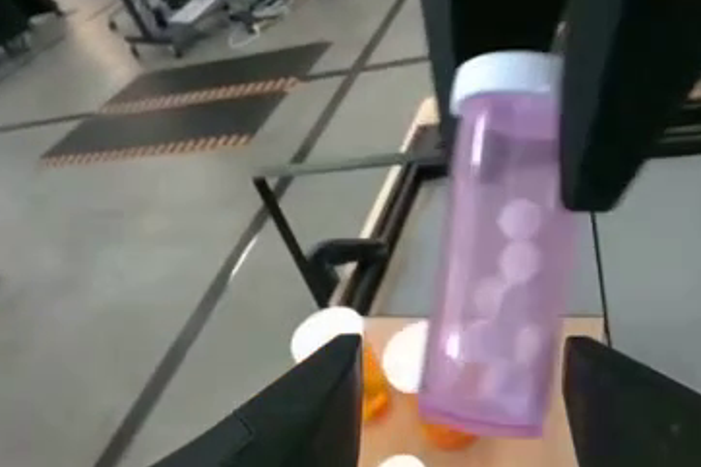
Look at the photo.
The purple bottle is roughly 2cm across.
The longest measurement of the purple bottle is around 6cm.
